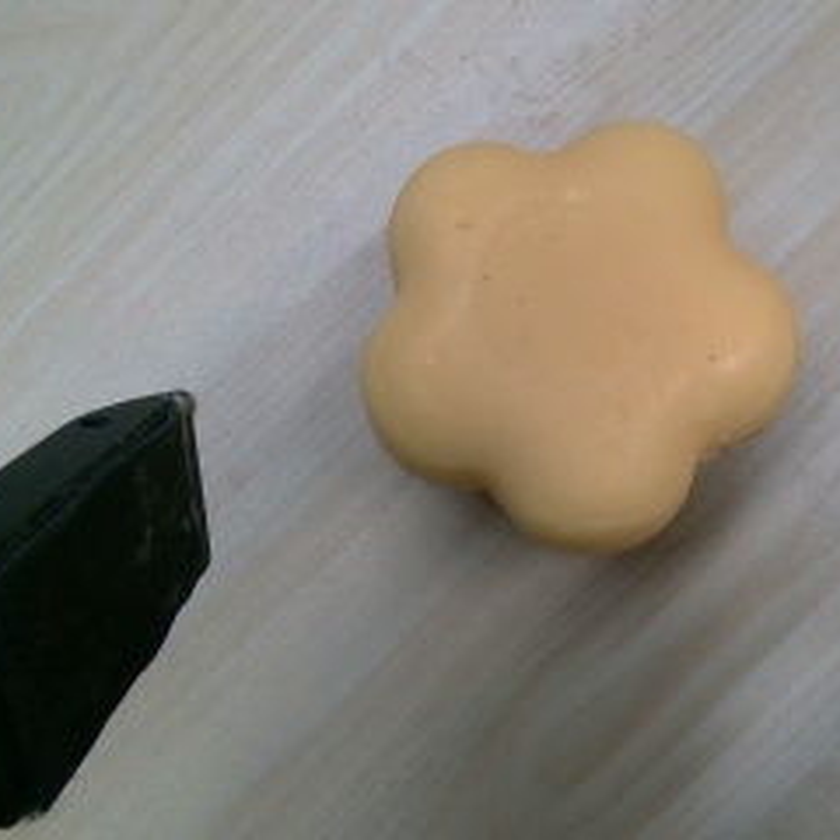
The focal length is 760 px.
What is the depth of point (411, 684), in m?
0.130
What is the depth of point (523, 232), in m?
0.105
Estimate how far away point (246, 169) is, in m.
0.143
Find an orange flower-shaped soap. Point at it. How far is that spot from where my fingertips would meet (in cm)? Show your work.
Where the fingertips would meet: pixel (593, 433), depth ≈ 11.2 cm
Orange flower-shaped soap: pixel (582, 334), depth ≈ 10.3 cm
Ahead = object depth - fingertip depth = 10.3 - 11.2 = -0.9 cm
Right of the fingertips ≈ -0.2 cm
Down from the fingertips ≈ -1.4 cm
Distance = sqrt(ahead^2 + right^2 + down^2) = sqrt((-0.9)^2 + (-0.2)^2 + (-1.4)^2) = 1.7 cm
